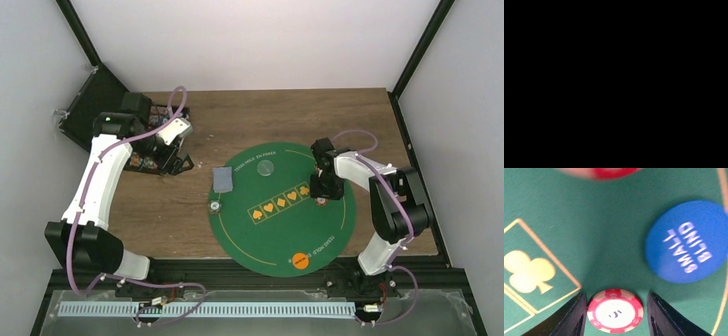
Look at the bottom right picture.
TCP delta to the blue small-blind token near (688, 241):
3.8 centimeters to the right, 4.5 centimeters up, 0.1 centimeters back
